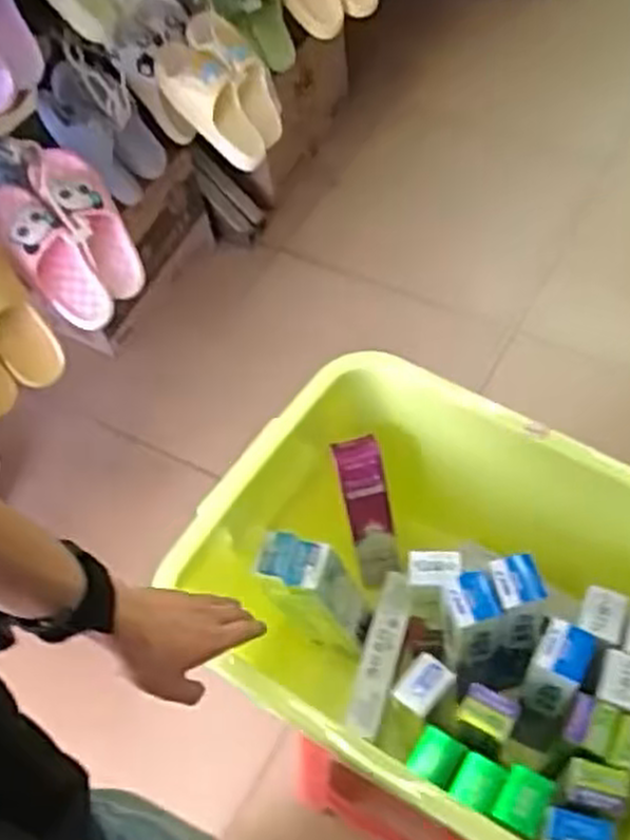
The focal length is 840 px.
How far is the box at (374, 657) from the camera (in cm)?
94.8
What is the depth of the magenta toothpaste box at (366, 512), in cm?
96.3
